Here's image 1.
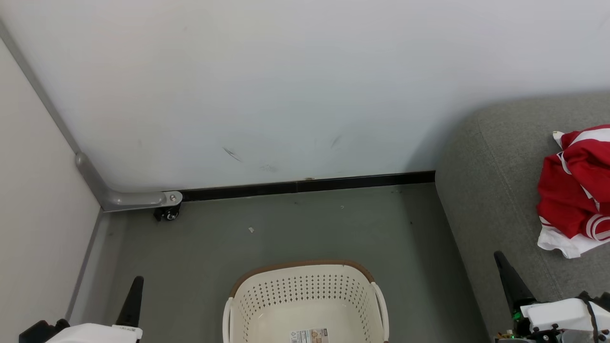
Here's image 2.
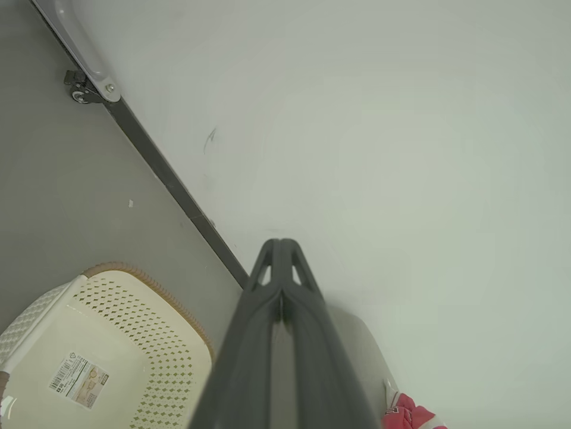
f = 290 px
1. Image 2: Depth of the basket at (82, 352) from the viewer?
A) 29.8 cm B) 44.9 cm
B
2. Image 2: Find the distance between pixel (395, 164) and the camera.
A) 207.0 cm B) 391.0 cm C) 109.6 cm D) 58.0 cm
D
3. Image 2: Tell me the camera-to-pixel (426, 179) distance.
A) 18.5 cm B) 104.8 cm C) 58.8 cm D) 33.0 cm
C
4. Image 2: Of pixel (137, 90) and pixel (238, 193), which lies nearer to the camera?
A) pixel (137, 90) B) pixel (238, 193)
A
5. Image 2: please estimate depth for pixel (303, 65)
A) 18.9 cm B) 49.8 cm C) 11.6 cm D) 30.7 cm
B
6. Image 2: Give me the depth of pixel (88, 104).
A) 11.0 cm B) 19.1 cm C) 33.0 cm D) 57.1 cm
D
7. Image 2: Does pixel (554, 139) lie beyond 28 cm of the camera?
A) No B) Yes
B
